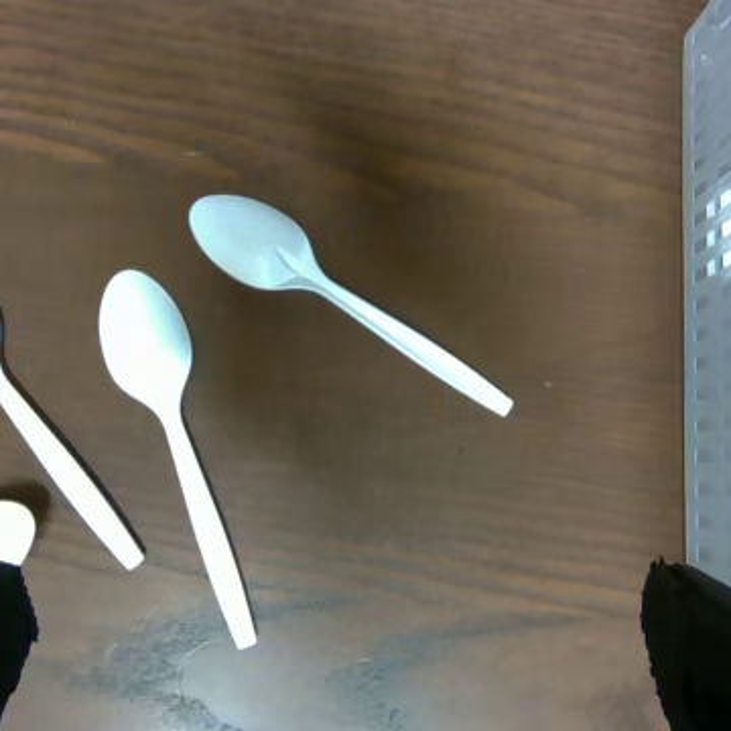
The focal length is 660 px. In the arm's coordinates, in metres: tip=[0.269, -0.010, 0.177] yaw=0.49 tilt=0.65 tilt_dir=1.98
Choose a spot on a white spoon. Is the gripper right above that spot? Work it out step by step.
White spoon: at (147, 346)
Where the gripper would land: (296, 530)
Offset right in the image: about -0.066 m
Offset up in the image: about 0.077 m
Image right, in the arm's axes = (cos(yaw), sin(yaw)) = (cos(0.49), sin(0.49)) = (0.882, 0.471)
Image up, in the arm's axes = (-sin(yaw), cos(yaw)) = (-0.471, 0.882)
Move = offset right * image right + offset up * image up = -0.066 * (0.882, 0.471) + 0.077 * (-0.471, 0.882) = (-0.094, 0.037) m
New position = tip + move = (0.269, -0.010) + (-0.094, 0.037) = (0.175, 0.027) m
Distance to move = sqrt((-0.094)^2 + 0.037^2) = 0.101 m
Lined up (within 0.02 m)? 0.101 >= 0.02, so no
